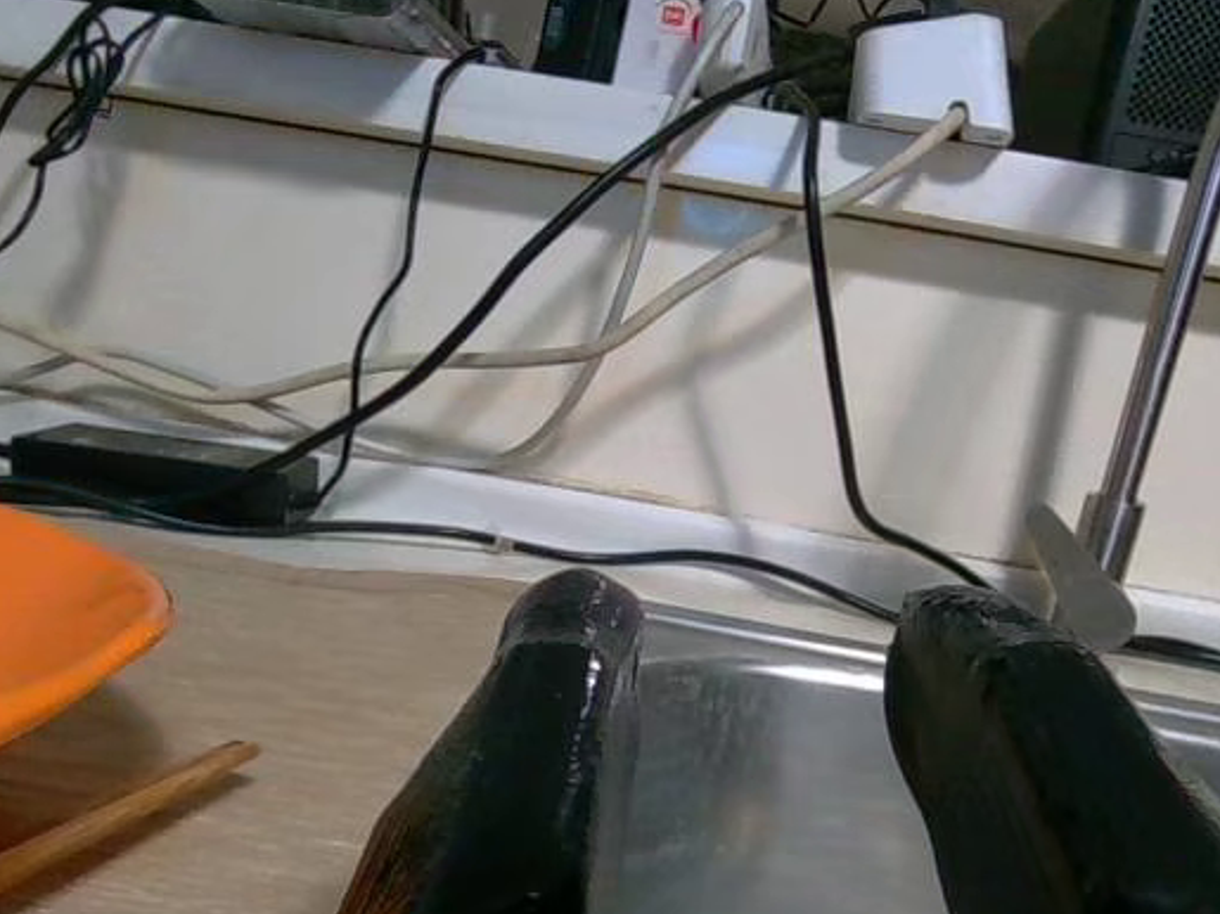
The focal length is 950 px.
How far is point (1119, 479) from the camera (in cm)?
44.1
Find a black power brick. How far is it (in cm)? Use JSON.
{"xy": [159, 470], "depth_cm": 46.1}
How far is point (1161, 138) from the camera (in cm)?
53.6
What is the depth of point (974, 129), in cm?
41.8
